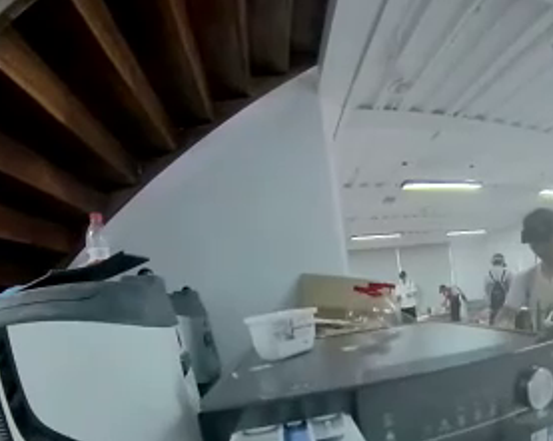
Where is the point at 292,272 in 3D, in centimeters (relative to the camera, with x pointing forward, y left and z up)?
(175.7, -8.6, -29.3)

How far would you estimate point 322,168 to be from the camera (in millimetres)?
1941

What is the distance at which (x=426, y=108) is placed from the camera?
259.4 centimetres

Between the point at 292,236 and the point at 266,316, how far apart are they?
1.251 meters

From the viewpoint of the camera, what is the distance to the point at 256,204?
1823 millimetres

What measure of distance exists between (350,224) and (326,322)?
13.085 feet

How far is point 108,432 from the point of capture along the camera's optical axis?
423 mm

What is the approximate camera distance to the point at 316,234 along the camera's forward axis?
183.5cm

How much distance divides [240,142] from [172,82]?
52.5 cm

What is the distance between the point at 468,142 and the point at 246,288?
9.483ft

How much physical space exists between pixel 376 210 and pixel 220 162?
339.6 cm

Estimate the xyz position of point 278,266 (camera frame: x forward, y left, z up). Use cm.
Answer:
(175.6, -0.7, -25.7)

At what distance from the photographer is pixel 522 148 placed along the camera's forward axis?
3.019 meters

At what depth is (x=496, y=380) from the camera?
0.959 feet

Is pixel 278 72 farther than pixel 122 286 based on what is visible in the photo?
Yes

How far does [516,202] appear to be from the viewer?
417.7cm

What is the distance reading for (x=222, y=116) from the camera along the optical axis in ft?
6.033

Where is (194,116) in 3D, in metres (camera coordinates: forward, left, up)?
(1.756, 0.445, 0.567)

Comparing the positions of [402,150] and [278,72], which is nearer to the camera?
[278,72]

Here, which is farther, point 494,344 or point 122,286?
point 122,286

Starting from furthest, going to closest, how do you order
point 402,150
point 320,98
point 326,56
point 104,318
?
point 402,150 → point 320,98 → point 326,56 → point 104,318

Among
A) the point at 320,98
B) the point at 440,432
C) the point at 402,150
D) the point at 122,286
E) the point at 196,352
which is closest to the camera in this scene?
the point at 440,432

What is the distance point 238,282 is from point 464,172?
11.492 ft
